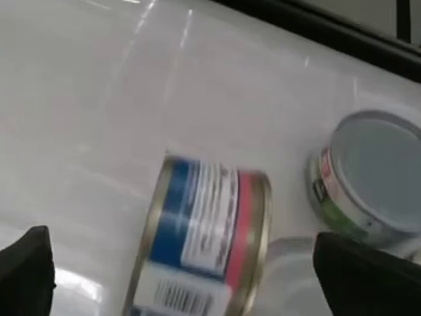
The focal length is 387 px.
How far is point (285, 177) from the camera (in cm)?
24.9
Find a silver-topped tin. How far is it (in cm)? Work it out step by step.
Pixel: (387, 185)
Edges: (358, 111), (399, 240)
Size in the image = √((399 − 358)² + (240 − 111)²) = 135 px
Actual size ≈ 8.2 cm
Distance = focal length × actual size / size in the image = 387 × 8.2 / 135 = 23.5 cm
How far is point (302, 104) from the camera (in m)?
0.281
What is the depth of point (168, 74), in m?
0.274
